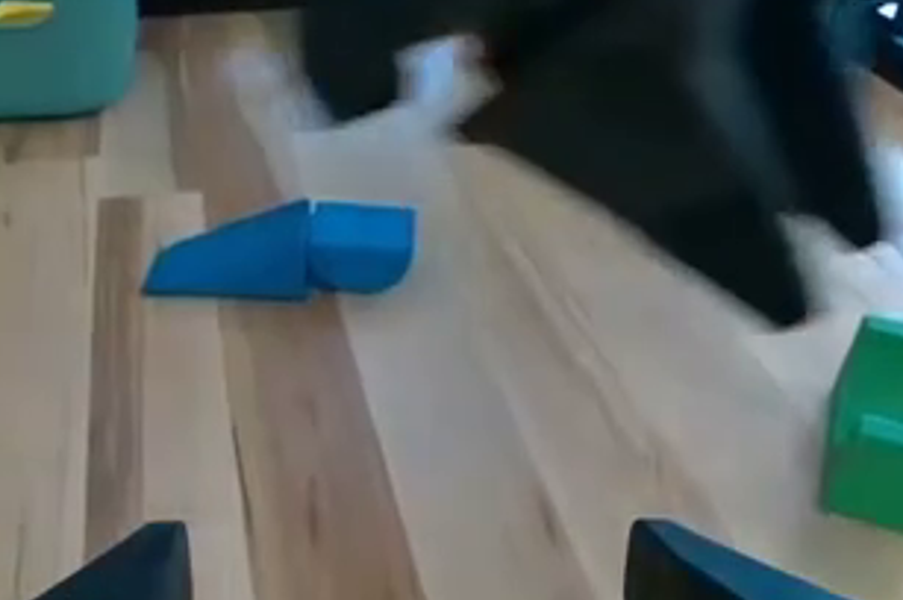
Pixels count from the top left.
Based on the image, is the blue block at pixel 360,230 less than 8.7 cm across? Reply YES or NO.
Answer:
YES
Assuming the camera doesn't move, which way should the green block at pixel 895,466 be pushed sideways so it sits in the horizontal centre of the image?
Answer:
Left
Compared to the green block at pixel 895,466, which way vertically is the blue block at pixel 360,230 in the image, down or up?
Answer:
Up
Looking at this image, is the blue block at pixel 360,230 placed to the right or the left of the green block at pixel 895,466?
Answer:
Left
